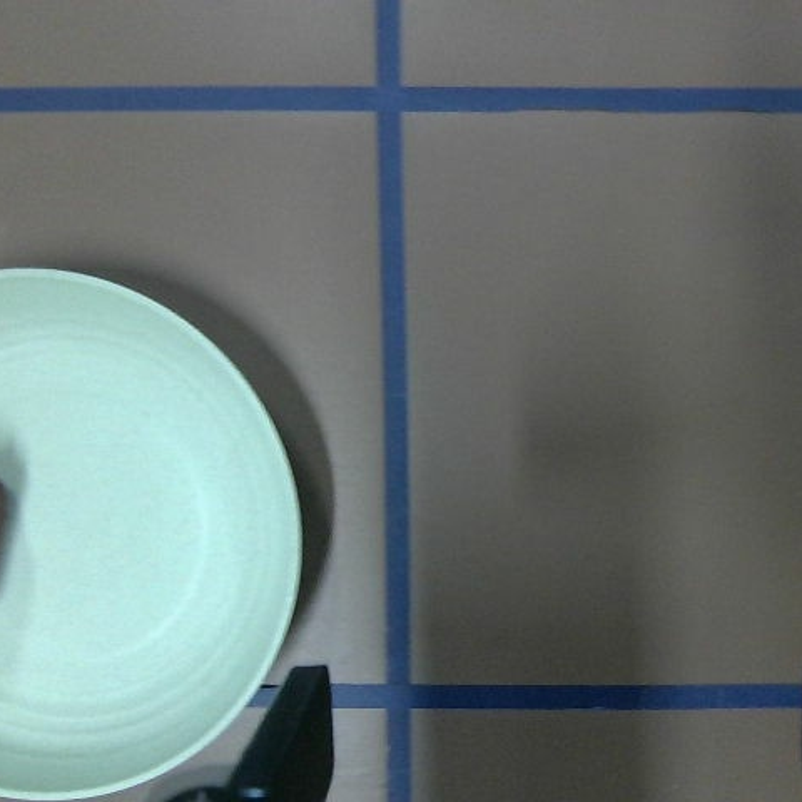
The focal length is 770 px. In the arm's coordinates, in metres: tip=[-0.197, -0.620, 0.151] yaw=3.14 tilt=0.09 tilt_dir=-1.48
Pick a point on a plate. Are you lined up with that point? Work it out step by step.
Plate: pixel (127, 627)
Where the gripper would land: (537, 541)
Offset right in the picture ≈ -0.166 m
Offset up in the picture ≈ -0.032 m
Picture right, in the arm's axes = (cos(yaw), sin(yaw)) = (cos(3.14), sin(3.14)) = (-1.000, 0.002)
Picture up, in the arm's axes = (-sin(yaw), cos(yaw)) = (-0.002, -1.000)
Move = offset right × picture right + offset up × picture up = -0.166 × (-1.000, 0.002) + (-0.032) × (-0.002, -1.000) = (0.166, 0.032) m
Target = tip + move = (-0.197, -0.620) + (0.166, 0.032) = (-0.031, -0.588) m
Length of the move = √(0.166² + 0.032²) = 0.169 m
Lined up (within 0.02 m)? 0.169 ≥ 0.02, so no
